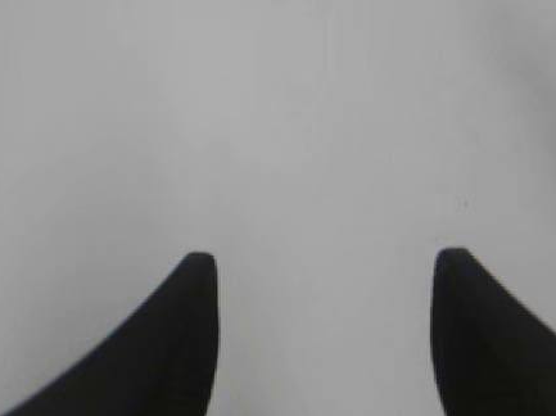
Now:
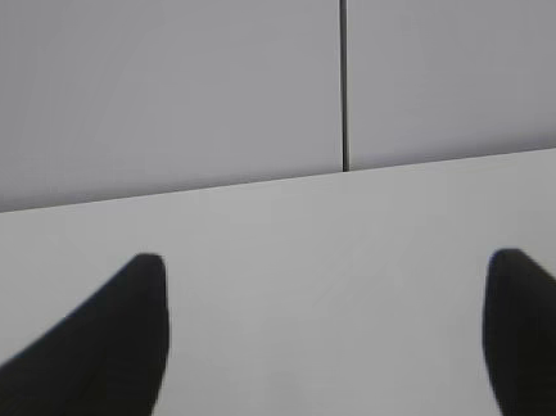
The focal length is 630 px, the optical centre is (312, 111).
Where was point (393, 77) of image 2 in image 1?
out of view
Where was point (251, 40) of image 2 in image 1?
out of view
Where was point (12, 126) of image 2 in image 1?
out of view
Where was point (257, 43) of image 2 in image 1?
out of view
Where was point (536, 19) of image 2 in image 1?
out of view
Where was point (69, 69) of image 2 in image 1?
out of view
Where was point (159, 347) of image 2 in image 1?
on the gripper
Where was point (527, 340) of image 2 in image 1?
on the gripper
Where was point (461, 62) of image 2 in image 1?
out of view
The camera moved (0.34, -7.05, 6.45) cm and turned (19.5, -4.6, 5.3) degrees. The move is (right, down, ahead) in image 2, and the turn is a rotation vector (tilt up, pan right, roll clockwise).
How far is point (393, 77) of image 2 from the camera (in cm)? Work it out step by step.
In image 1: out of view, so can't triangulate
Depth ~ 65.0 cm
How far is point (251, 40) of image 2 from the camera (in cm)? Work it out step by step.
In image 1: out of view, so can't triangulate
Depth ~ 60.4 cm
